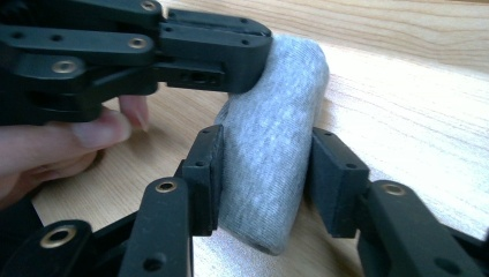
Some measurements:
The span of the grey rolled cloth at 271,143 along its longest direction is 3 inches.
